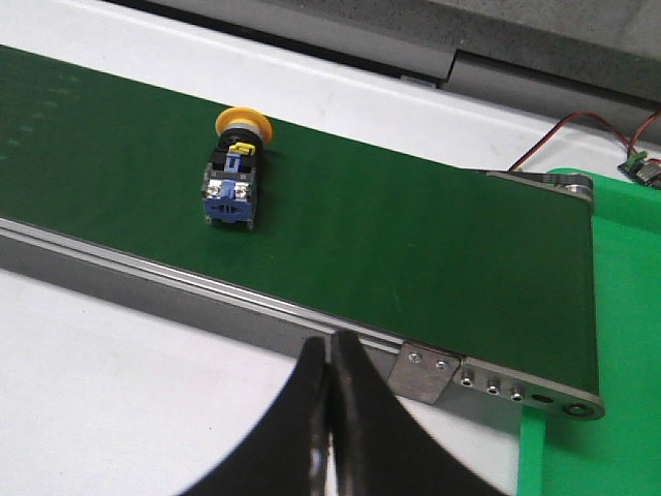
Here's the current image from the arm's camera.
- the surface at (201, 172) depth estimate: 13.7 inches
- the surface at (188, 213) z distance from camera: 12.9 inches
- farther from camera (the surface at (19, 469) vs the surface at (62, 269)): the surface at (62, 269)
- the surface at (510, 419) depth (from camera): 13.2 inches
- measured depth of the surface at (212, 395): 12.9 inches
- the surface at (32, 213) depth estimate: 12.4 inches
- the surface at (188, 213) / the surface at (510, 419) distance: 9.8 inches
- Distance (the surface at (212, 395), the surface at (201, 172)): 5.8 inches
